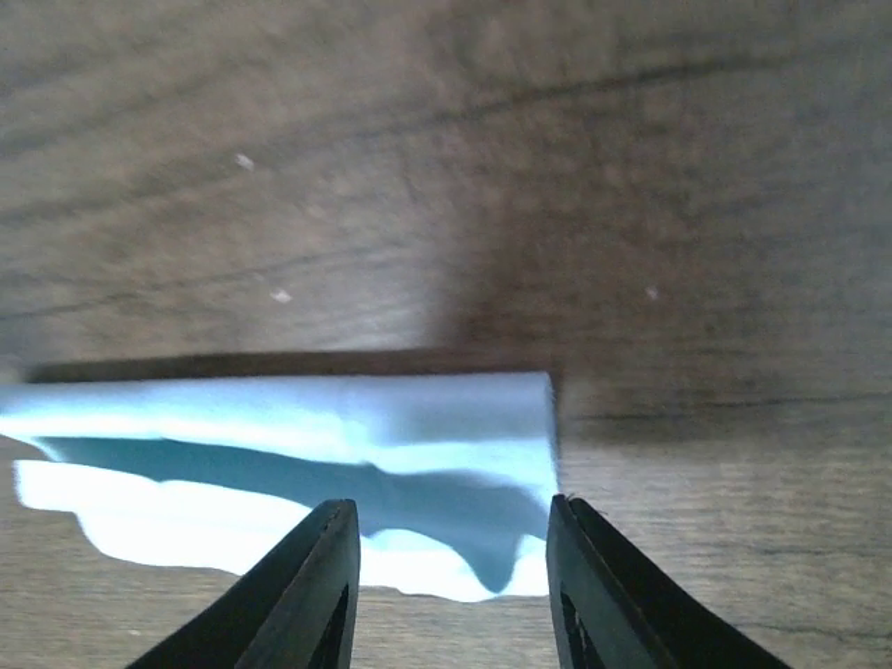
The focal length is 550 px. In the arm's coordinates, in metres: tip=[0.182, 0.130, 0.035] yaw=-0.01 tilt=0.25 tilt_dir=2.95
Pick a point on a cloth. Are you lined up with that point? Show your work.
Cloth: at (177, 473)
Spot straight below the gripper: (474, 467)
Offset right in the image ≈ -0.076 m
Offset up in the image ≈ -0.016 m
Image right, in the arm's axes = (cos(yaw), sin(yaw)) = (cos(-0.01), sin(-0.01)) = (1.000, -0.010)
Image up, in the arm's axes = (-sin(yaw), cos(yaw)) = (0.010, 1.000)
Move = offset right * image right + offset up * image up = -0.076 * (1.000, -0.010) + (-0.016) * (0.010, 1.000) = (-0.076, -0.015) m
Target = tip + move = (0.182, 0.130) + (-0.076, -0.015) = (0.106, 0.115) m
Length of the move = sqrt((-0.076)^2 + (-0.015)^2) = 0.077 m
Lined up (within 0.02 m)? 0.077 >= 0.02, so no
